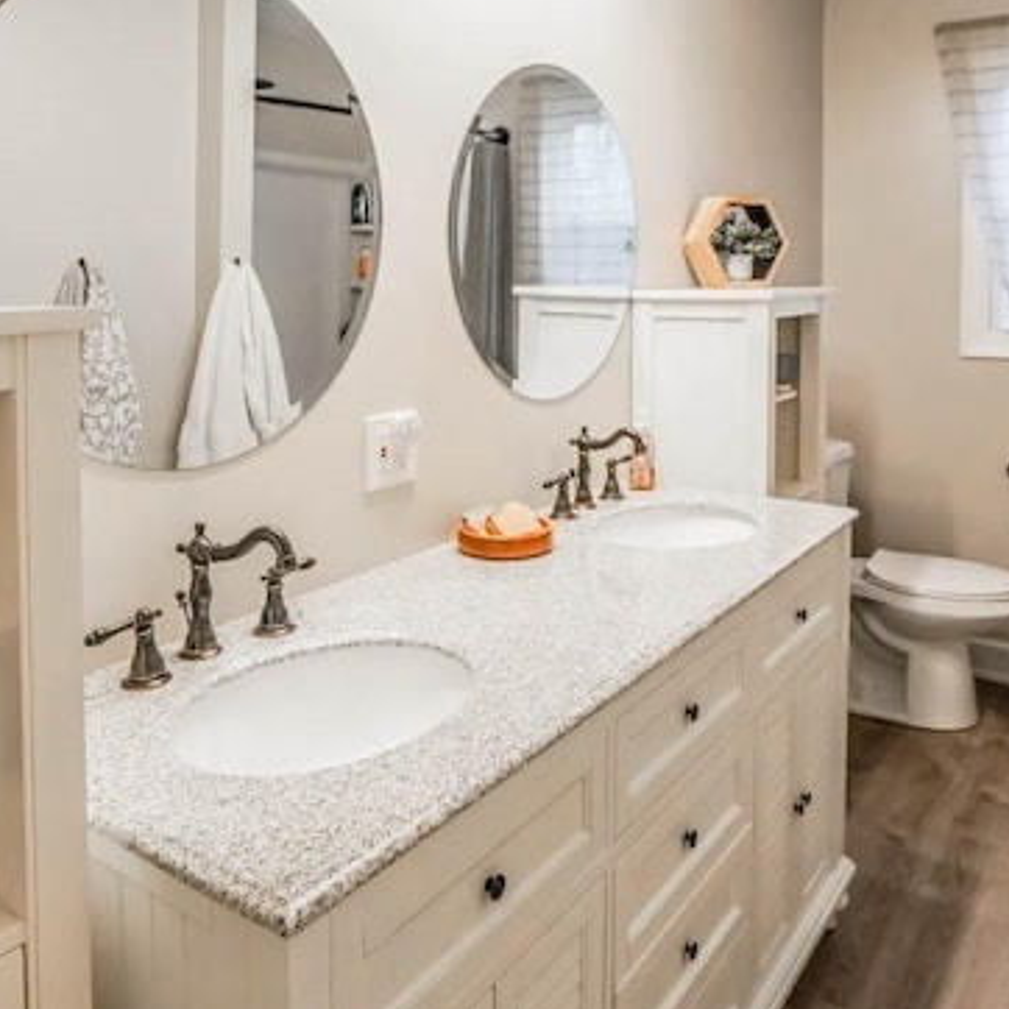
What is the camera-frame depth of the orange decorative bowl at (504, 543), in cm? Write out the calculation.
Opposite edges: (455, 535), (553, 541)
Actual size parallel to the image plane ~ 17.0 cm
Size in the image = sqrt((553 - 455)**2 + (541 - 535)**2) = 98 px
Focal length ~ 1100 px
Depth = focal length * actual size / size in the image = 1100 * 17.0 / 98 = 190.8 cm
